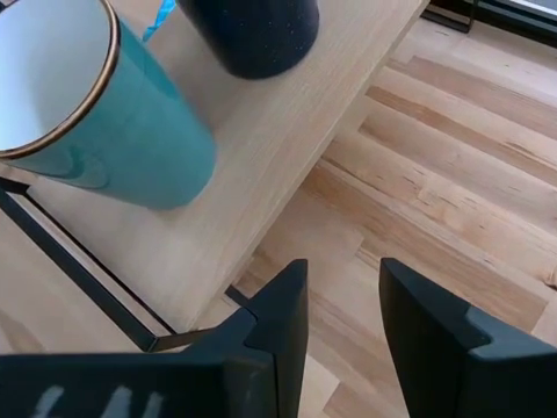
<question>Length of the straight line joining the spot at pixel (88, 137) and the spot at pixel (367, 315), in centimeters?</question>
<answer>~28.3 cm</answer>
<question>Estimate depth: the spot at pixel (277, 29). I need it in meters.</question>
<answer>~0.246 m</answer>
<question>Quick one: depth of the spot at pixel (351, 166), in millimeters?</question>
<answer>~408 mm</answer>
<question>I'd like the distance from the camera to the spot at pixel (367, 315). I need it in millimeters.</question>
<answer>~360 mm</answer>
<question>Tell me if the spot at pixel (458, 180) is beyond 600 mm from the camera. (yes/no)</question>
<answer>No</answer>
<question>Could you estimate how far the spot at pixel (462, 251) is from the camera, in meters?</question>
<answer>~0.349 m</answer>
